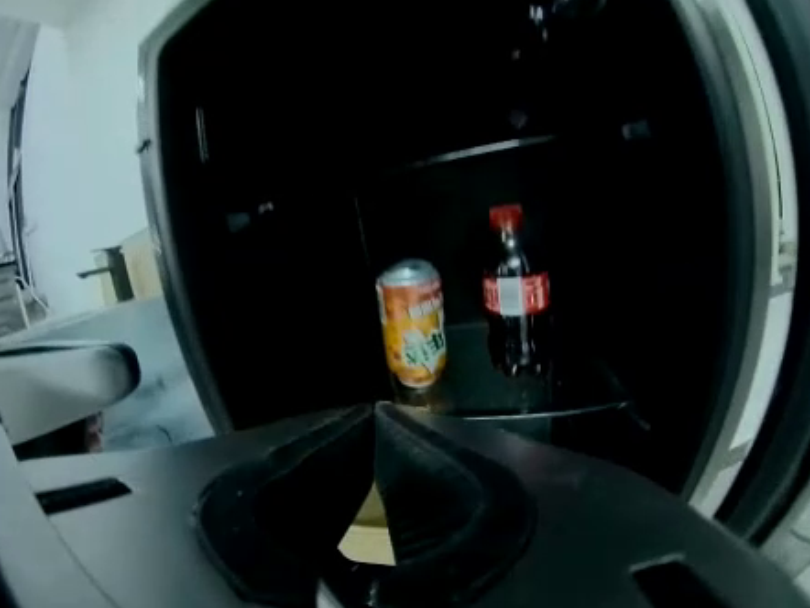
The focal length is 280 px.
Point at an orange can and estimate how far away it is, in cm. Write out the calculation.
Location: (409, 323)
Endpoints: (381, 331), (444, 323)
Span in pixels = √((444 - 381)² + (331 - 323)²) = 64 px
Real span ≈ 6.3 cm
Distance from the camera = focal length × real span / span in pixels = 280 × 6.3 / 64 = 27.6 cm
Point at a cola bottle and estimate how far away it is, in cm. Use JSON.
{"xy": [514, 292], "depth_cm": 22.5}
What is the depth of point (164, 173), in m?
0.175
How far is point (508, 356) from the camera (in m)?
0.250
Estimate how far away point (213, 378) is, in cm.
19.3
